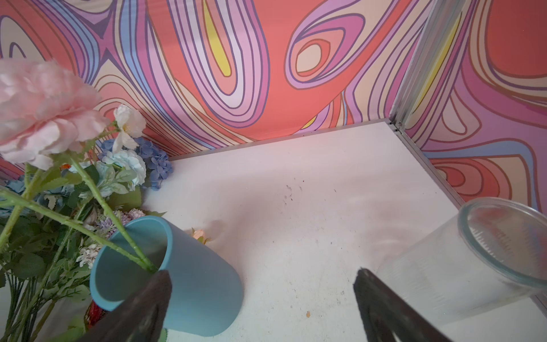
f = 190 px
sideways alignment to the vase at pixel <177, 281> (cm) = left: 7
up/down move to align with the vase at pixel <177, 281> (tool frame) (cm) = down: 7
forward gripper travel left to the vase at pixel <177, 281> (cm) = 5
